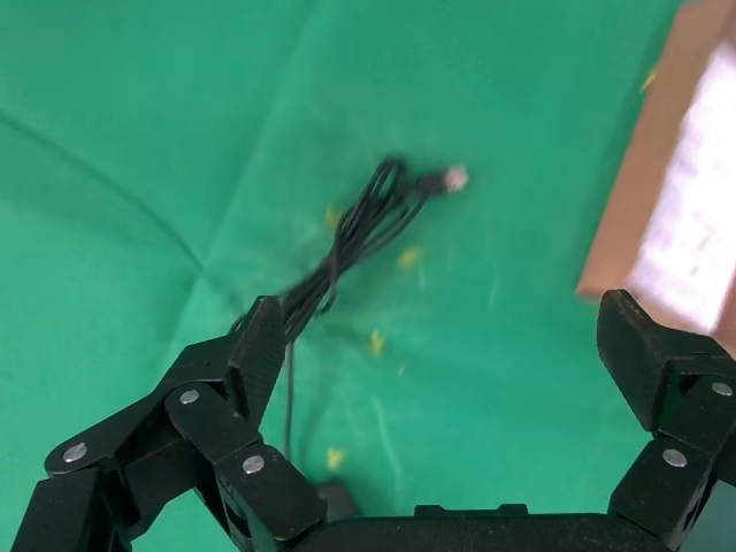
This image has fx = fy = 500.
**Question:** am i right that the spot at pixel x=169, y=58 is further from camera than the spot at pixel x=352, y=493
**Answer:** No.

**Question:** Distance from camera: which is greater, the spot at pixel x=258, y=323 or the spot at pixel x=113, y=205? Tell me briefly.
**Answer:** The more distant is the spot at pixel x=113, y=205.

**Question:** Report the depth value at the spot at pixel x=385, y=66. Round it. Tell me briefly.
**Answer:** Its depth is about 12 inches.

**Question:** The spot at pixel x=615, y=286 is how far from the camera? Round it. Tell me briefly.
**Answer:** Roughly 14 inches.

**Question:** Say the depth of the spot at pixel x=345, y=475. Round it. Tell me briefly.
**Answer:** Looks like 13 inches.

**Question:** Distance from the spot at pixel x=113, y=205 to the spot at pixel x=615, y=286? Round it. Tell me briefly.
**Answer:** I'd say 13 inches.

